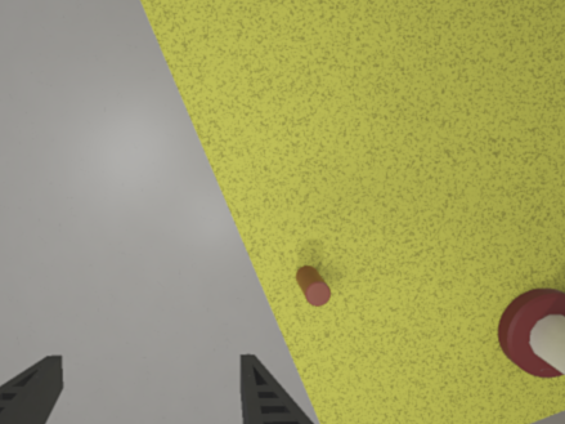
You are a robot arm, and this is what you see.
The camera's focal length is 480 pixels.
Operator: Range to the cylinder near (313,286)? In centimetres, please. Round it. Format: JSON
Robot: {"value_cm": 44}
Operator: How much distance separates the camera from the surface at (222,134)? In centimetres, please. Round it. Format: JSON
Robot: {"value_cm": 46}
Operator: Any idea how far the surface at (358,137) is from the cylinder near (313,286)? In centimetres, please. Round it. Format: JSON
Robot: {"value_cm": 15}
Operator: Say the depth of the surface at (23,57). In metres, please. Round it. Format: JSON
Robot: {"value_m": 1.19}
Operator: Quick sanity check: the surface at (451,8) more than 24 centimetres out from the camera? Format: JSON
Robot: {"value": true}
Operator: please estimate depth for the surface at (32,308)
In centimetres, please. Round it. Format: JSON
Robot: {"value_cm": 131}
